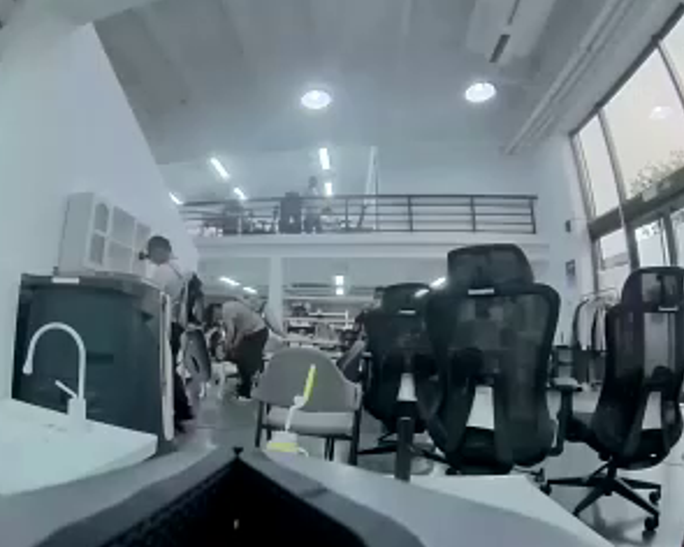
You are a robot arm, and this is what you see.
**Question:** What distance separates the spot at (492, 360) from the camera?
(1) 0.81 meters
(2) 1.32 meters
**Answer:** (2) 1.32 meters

**Question:** Is it the spot at (131, 1) or the spot at (233, 86) that's closer to the camera?
(1) the spot at (131, 1)
(2) the spot at (233, 86)
**Answer:** (1) the spot at (131, 1)

**Question:** I need to know: is the spot at (365, 84) over 8.6 meters from the camera?
(1) No
(2) Yes
**Answer:** (1) No

**Question:** Given 5 meters, is the spot at (93, 135) nearer the camera than that?
(1) Yes
(2) No
**Answer:** (1) Yes

**Question:** How far apart are the spot at (103, 130) and the spot at (93, 135) in real space, point to point?
(1) 0.10 meters
(2) 0.03 meters
(3) 0.06 meters
(4) 0.17 meters
**Answer:** (4) 0.17 meters

**Question:** How far is the spot at (302, 372) from me, looking through this camera?
(1) 1.02 meters
(2) 1.44 meters
**Answer:** (2) 1.44 meters

